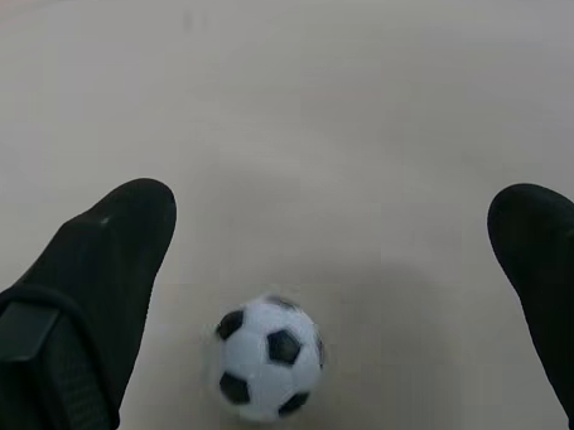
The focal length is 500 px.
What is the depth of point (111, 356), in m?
0.071
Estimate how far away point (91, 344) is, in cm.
6.5
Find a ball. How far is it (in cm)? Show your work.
Pixel: (269, 360)
Edge pixels: (212, 388), (320, 331)
Size in the image = √((320 - 212)² + (388 - 331)²) = 122 px
Physical size ≈ 2.3 cm
Depth = focal length × physical size / size in the image = 500 × 2.3 / 122 = 9.4 cm
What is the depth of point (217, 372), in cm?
9.5
